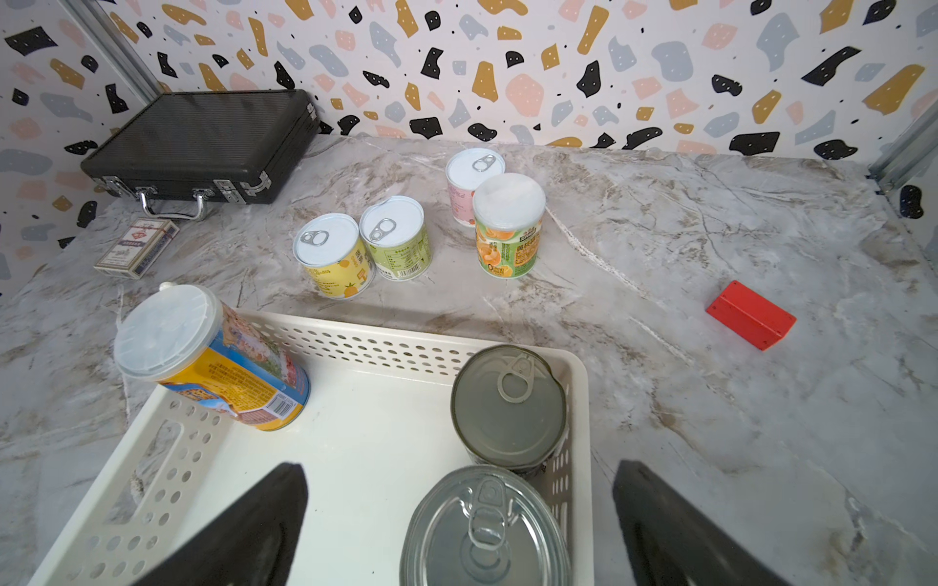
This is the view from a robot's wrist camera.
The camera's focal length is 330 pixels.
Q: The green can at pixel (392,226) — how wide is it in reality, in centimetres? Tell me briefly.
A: Close to 6.7 centimetres.
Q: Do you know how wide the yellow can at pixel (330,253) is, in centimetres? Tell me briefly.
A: Approximately 6.6 centimetres.
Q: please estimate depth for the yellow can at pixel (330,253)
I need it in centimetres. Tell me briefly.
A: Looks like 36.1 centimetres.
